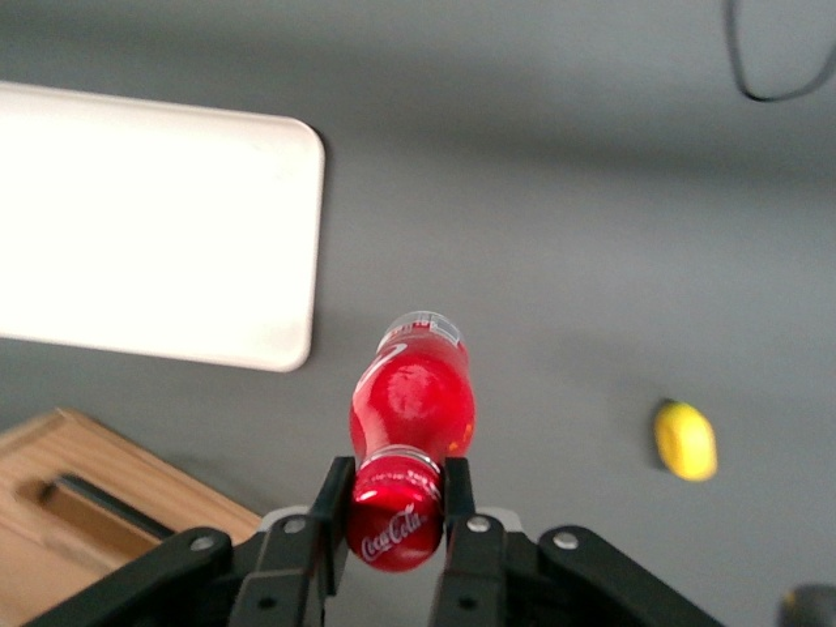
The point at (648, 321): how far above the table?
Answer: 0 mm
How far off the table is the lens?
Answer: 542 mm
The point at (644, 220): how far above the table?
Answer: 0 mm
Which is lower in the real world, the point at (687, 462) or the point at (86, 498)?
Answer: The point at (687, 462)
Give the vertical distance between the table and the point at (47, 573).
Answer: 185 mm
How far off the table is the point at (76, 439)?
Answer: 42 mm
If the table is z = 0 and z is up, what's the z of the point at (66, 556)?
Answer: 175 mm
